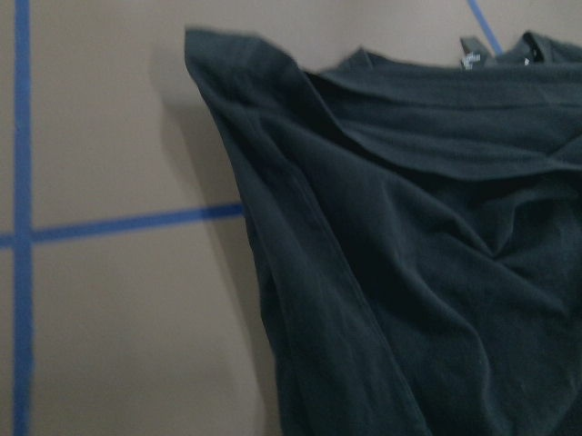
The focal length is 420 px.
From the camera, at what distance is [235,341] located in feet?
0.814

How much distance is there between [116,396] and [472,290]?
226mm

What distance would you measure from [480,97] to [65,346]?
13.95 inches

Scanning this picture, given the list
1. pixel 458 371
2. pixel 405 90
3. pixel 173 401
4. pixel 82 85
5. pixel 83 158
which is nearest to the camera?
pixel 173 401

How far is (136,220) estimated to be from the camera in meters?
0.264

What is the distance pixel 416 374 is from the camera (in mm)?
251

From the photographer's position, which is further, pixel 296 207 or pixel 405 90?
pixel 405 90

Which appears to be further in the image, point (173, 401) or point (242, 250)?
point (242, 250)

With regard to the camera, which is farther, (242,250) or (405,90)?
(405,90)

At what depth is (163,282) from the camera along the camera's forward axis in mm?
253

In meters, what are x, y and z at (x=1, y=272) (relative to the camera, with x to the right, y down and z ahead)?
(-0.163, 0.030, 0.237)

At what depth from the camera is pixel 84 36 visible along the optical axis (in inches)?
12.19

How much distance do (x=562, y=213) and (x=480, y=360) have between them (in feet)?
0.477

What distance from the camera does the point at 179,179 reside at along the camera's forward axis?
280 mm

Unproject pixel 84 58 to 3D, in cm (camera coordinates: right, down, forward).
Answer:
(-14.9, -11.6, 30.2)

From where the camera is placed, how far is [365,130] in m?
0.314

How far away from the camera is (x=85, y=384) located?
0.224 m

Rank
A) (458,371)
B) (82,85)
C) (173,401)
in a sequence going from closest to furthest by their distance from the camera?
(173,401), (458,371), (82,85)

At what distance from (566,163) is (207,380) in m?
0.317

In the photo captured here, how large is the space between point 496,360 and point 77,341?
25.0 centimetres

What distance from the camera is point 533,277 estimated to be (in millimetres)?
295

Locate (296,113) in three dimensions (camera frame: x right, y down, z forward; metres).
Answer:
(0.004, -0.076, 0.299)

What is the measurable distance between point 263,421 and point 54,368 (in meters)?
0.116
